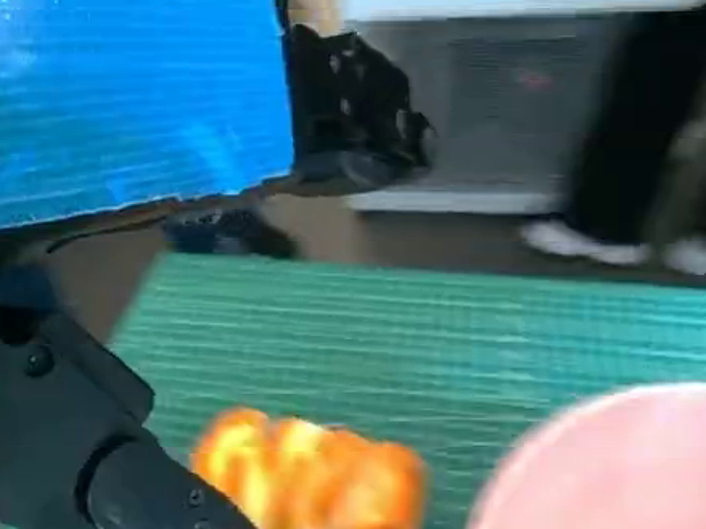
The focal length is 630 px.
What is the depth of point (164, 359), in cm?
40.9
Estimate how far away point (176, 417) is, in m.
0.374
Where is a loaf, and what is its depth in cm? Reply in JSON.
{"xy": [333, 494], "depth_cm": 27.9}
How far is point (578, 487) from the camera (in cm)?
25.2
